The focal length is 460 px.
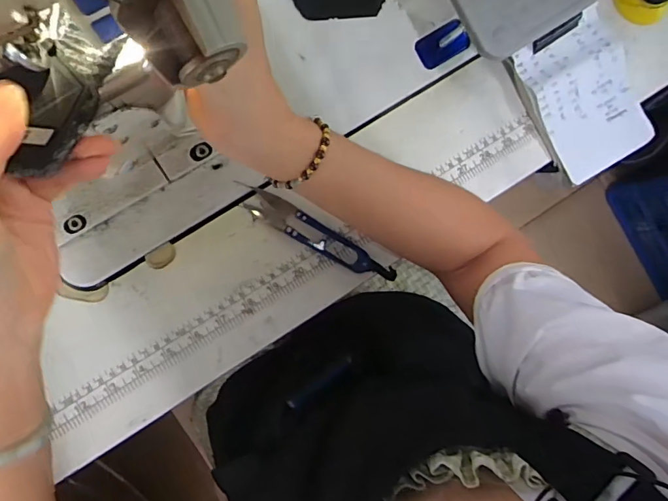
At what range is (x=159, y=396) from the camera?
38.8 cm

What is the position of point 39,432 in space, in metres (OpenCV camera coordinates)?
(-0.166, 0.103, 0.261)

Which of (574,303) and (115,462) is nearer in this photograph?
(574,303)

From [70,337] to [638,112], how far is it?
570 millimetres

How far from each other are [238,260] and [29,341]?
0.605 ft

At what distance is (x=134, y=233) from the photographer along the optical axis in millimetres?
384

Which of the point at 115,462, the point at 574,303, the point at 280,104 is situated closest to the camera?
the point at 280,104

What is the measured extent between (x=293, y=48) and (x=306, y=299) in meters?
0.218

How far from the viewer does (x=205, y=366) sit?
39.3 centimetres

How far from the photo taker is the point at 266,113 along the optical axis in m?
0.241

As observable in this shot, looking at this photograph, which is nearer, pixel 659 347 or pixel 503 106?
pixel 659 347

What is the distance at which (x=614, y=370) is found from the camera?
0.802ft

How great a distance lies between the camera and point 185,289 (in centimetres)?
39.4

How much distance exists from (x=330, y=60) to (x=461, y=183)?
0.166 meters

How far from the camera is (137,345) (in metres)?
0.386

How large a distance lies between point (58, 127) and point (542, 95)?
15.83 inches

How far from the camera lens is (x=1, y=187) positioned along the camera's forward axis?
217 mm

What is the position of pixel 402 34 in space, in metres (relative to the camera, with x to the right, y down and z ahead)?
(0.064, -0.201, 0.430)

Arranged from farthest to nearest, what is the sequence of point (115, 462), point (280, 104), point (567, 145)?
point (115, 462)
point (567, 145)
point (280, 104)

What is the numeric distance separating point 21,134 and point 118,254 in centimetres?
20.3

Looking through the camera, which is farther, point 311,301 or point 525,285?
point 311,301

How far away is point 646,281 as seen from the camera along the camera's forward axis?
163.5 cm

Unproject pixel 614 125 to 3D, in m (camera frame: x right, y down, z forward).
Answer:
(0.286, -0.127, 0.470)
